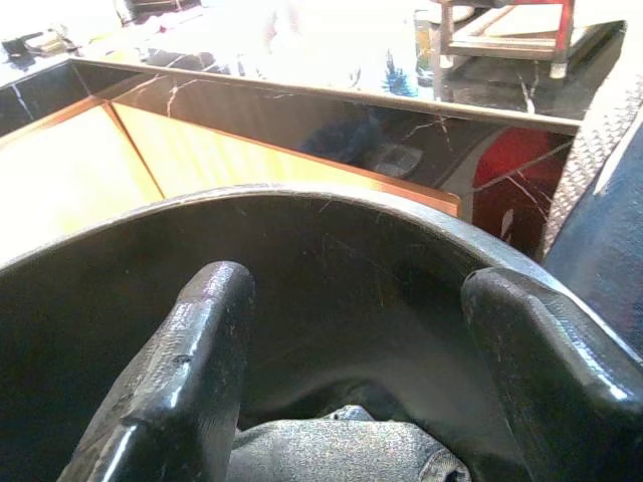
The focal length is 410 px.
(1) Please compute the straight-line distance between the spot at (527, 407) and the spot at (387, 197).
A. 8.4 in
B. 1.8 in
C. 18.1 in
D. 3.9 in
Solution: D
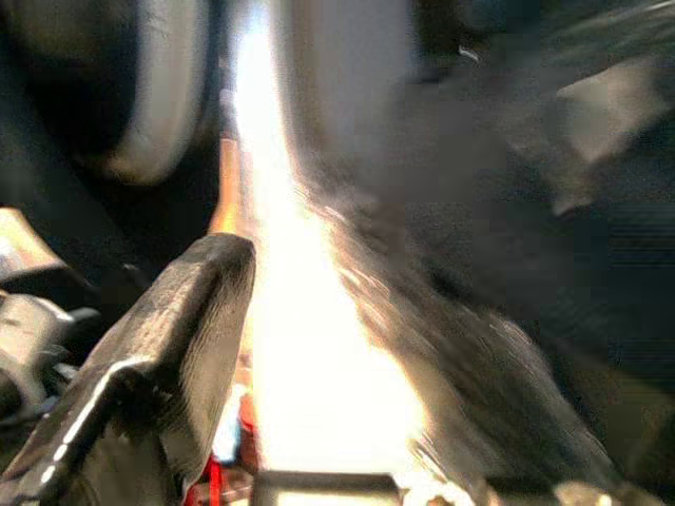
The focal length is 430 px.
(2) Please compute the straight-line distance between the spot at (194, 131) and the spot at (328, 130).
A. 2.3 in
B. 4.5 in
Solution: B
